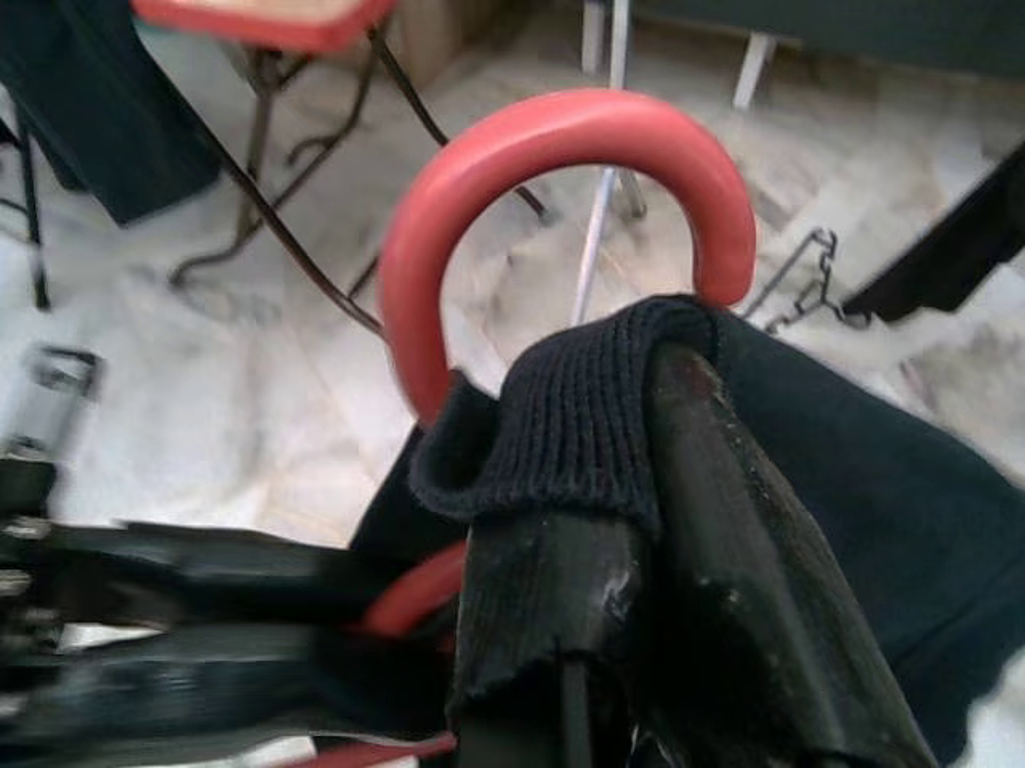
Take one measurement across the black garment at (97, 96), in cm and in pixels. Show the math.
Physical size ≈ 11.2 cm
Endpoints: (34, 132), (155, 64)
Size in the image = √((155 − 34)² + (132 − 64)²) = 139 px
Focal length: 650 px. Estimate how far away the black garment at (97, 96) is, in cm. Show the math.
Distance from the camera = focal length × physical size / size in the image = 650 × 11.2 / 139 = 52.4 cm
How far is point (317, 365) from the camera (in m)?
1.116
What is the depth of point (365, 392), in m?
1.082
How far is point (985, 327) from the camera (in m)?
1.120
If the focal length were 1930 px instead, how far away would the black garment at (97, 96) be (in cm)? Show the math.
Distance from the camera = focal length × physical size / size in the image = 1930 × 11.2 / 139 = 155.5 cm
